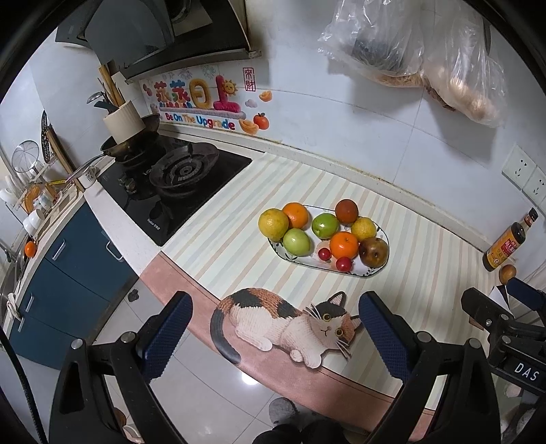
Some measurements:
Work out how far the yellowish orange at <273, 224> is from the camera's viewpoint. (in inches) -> 16.3 inches
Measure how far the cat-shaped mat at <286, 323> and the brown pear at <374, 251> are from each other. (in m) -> 0.218 meters
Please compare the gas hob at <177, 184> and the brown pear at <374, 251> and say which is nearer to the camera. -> The brown pear
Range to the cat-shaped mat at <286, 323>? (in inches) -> 14.7 inches
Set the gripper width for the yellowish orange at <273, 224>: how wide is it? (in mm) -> 61 millimeters
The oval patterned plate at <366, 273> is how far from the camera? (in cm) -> 39.6 centimeters
